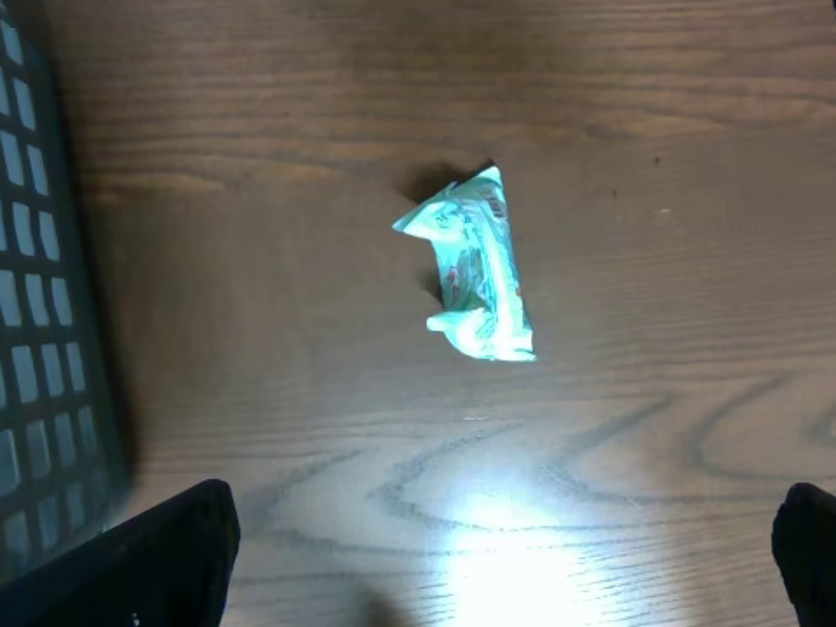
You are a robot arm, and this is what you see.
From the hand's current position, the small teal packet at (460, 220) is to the left.
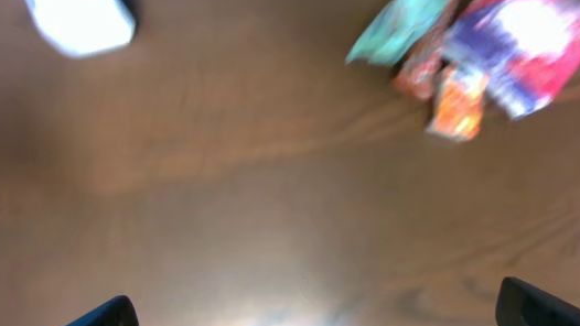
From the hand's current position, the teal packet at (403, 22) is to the right.
